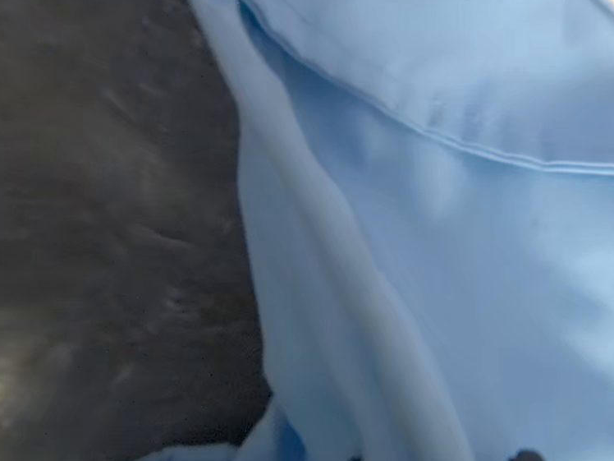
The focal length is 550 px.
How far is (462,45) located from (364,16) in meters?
0.03

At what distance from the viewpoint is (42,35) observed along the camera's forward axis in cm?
9.3

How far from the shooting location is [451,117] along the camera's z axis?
11.9cm

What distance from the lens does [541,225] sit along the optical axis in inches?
4.96

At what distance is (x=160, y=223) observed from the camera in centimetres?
11.3

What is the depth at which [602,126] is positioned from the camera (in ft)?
0.42

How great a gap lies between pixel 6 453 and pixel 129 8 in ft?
0.25

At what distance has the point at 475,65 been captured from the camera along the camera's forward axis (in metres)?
0.12

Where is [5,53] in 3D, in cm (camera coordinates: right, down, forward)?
(-4.3, -2.5, 9.2)

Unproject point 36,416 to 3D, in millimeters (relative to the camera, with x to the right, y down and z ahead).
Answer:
(-46, 30, 116)

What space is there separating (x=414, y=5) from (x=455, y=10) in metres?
0.01

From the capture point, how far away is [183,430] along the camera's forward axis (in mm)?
134

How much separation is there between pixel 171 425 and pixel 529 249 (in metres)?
0.09

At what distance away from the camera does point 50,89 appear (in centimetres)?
9.7

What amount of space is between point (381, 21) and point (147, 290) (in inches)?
2.63

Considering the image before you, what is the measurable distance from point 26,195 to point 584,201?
11.7cm

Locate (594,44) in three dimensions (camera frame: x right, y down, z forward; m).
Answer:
(0.076, -0.046, 0.130)

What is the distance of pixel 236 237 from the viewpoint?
0.12 metres
